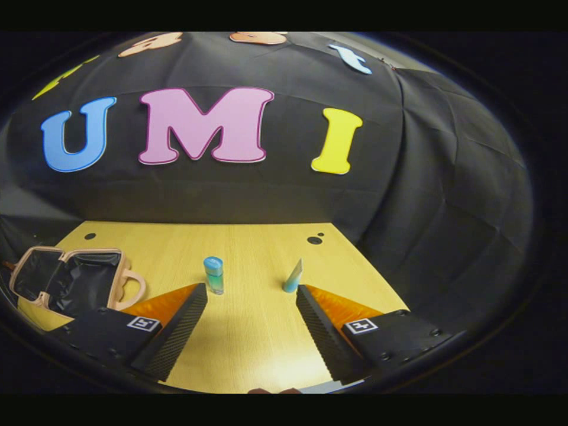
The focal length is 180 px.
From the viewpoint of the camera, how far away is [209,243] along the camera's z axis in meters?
0.540

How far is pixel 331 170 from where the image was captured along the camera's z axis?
23.75 inches

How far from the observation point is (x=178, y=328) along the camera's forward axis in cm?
6.3

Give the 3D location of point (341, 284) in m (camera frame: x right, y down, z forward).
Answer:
(0.179, 0.230, 0.469)

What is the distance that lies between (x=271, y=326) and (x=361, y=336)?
1.074 ft

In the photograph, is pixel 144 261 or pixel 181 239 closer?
pixel 144 261

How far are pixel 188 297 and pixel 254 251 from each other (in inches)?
17.68

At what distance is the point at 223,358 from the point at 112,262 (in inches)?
15.72

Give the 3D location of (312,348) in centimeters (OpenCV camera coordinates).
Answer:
(8.2, 31.2, 25.8)

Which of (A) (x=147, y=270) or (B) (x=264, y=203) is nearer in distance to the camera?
(A) (x=147, y=270)

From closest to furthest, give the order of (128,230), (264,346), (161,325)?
(161,325) → (264,346) → (128,230)

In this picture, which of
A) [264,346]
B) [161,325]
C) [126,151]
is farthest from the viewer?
[126,151]

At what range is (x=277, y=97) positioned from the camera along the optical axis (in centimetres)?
39.4

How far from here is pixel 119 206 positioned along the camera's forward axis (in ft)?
1.437

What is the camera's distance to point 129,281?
0.291m

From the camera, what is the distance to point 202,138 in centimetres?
41.0

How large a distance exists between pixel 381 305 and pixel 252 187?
1.949ft

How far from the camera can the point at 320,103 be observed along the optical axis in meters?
0.437

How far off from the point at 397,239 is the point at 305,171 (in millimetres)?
560

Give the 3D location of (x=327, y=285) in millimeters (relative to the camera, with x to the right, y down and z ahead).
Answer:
(133, 226, 458)

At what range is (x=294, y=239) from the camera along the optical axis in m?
0.645

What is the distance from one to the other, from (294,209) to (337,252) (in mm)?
245

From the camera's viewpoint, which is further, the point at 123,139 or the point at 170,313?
the point at 123,139
